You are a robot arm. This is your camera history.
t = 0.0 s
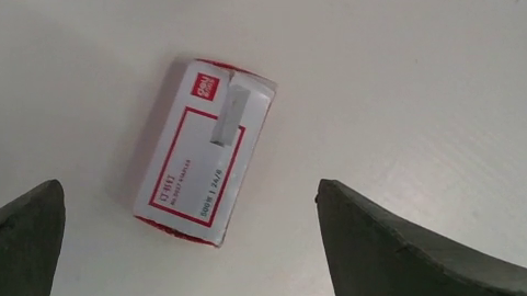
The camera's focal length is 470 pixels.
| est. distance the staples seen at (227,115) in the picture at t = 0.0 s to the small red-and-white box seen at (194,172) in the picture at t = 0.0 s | 1.1 inches. |
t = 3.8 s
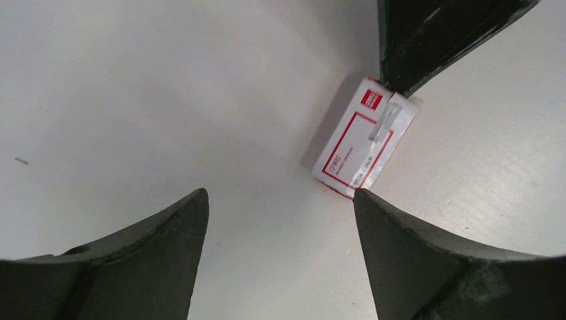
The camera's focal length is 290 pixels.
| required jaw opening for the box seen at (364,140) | 1.5 inches. |
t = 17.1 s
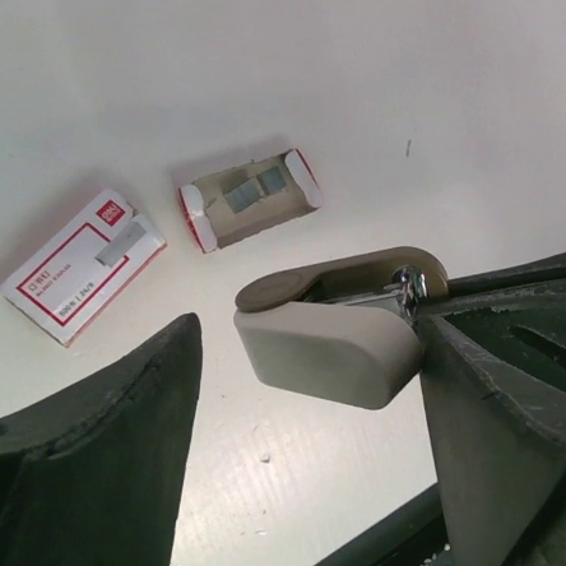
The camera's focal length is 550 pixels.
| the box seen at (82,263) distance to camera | 9.7 inches. |
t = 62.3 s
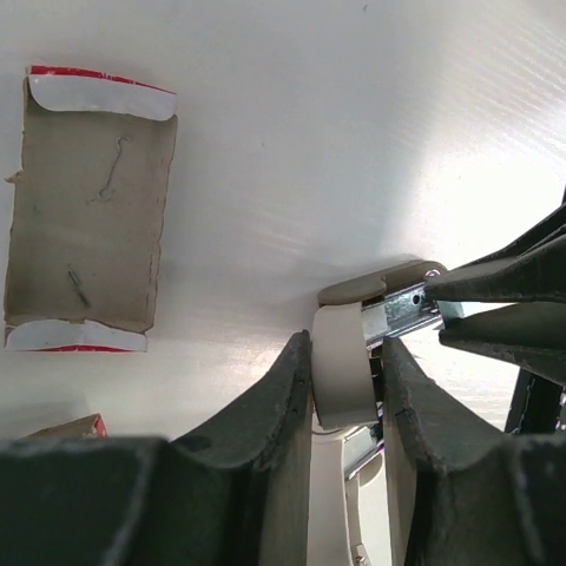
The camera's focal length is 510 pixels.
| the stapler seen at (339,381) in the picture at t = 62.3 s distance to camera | 5.3 inches. |
